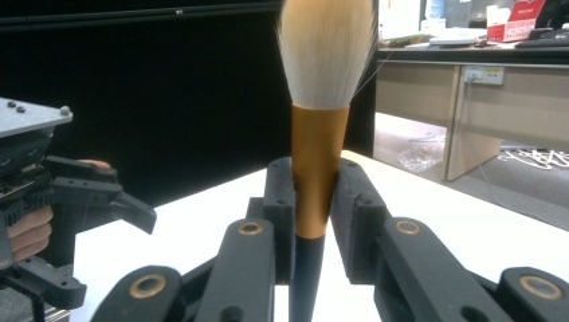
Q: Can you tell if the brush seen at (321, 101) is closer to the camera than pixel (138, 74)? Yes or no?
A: yes
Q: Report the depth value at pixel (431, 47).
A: around 1509 mm
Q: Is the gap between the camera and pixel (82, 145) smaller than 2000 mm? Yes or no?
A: yes
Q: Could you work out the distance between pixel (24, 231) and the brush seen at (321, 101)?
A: around 275 mm
